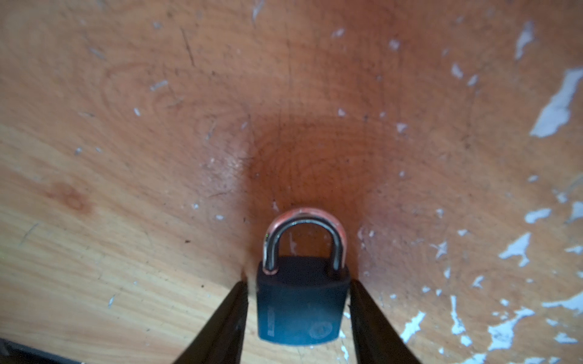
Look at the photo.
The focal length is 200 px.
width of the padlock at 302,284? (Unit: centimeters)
~3.7 centimeters

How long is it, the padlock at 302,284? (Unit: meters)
~0.058 meters

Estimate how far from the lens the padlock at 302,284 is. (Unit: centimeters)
~7.9 centimeters

